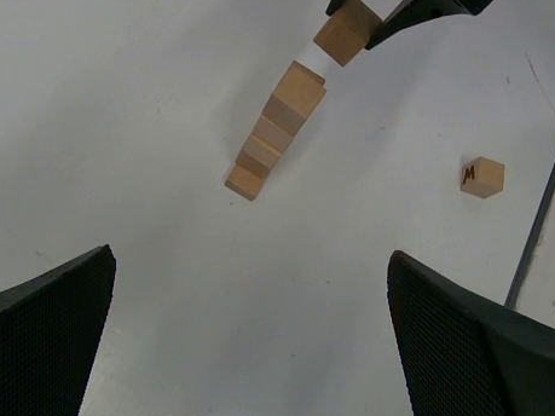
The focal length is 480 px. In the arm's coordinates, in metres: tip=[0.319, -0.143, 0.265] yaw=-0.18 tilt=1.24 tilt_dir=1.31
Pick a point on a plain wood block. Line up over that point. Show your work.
Plain wood block: at (299, 91)
Spot straight below the gripper: (189, 328)
Error right in the image ~ 0.056 m
Error up in the image ~ 0.148 m
Image right, in the arm's axes = (cos(yaw), sin(yaw)) = (cos(-0.18), sin(-0.18)) = (0.984, -0.179)
Image up, in the arm's axes = (-sin(yaw), cos(yaw)) = (0.179, 0.984)
Move = error right * image right + error up * image up = 0.056 * (0.984, -0.179) + 0.148 * (0.179, 0.984) = (0.082, 0.136) m
New position = tip + move = (0.319, -0.143) + (0.082, 0.136) = (0.401, -0.007) m
Distance to move = sqrt(0.082**2 + 0.136**2) = 0.159 m
Lined up already (within 0.02 m)? 0.159 >= 0.02, so no
